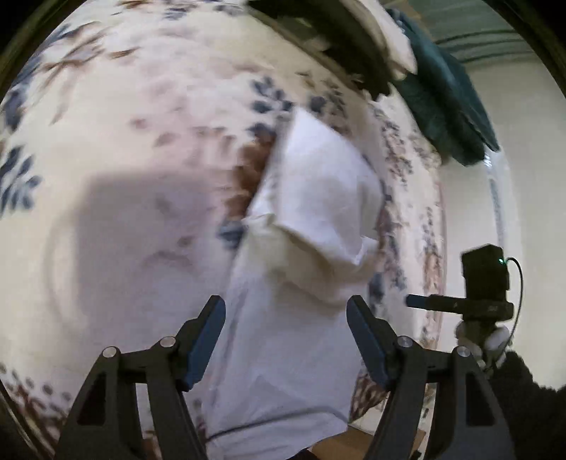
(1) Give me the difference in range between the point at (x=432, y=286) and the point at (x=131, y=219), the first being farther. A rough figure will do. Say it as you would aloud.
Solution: Four hundred eighty-four millimetres.
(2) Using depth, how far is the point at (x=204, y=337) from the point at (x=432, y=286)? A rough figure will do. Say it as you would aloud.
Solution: Seven hundred fifty-eight millimetres.
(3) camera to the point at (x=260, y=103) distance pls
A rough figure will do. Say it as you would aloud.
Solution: One hundred ninety-nine millimetres.
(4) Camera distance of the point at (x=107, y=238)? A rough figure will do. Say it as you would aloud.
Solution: One hundred ten millimetres.
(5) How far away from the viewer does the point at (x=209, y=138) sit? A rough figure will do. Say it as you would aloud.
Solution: One hundred sixty-one millimetres.
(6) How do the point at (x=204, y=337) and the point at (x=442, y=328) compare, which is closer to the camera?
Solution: The point at (x=204, y=337).
